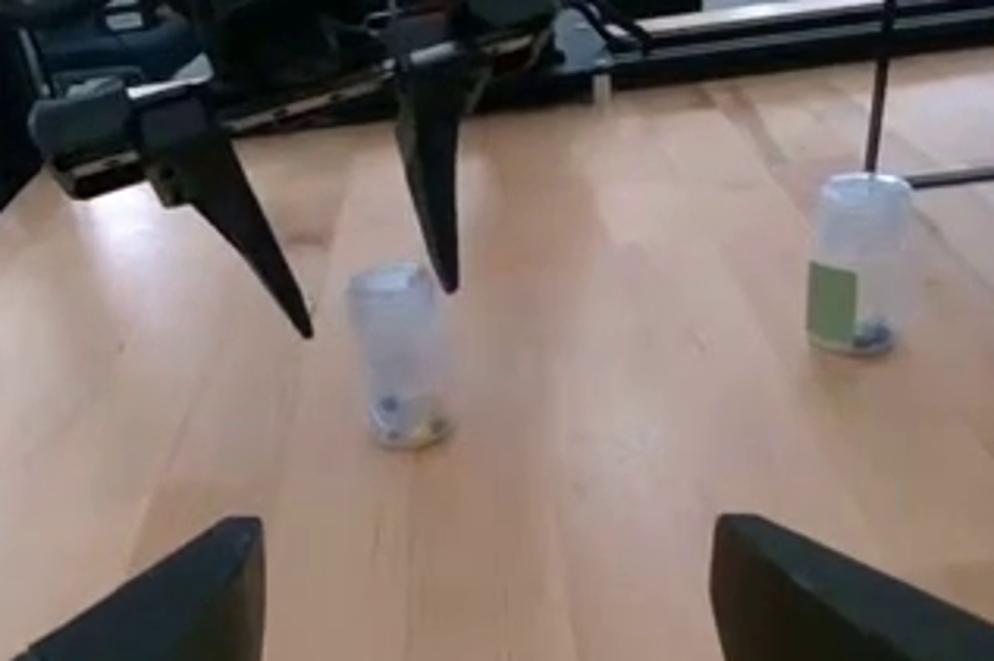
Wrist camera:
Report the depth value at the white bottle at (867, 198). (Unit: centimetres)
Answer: Its depth is about 36.2 centimetres.
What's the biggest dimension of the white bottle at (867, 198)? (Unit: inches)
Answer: 2.5 inches end to end.
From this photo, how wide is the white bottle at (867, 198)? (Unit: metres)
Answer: Roughly 0.033 metres.
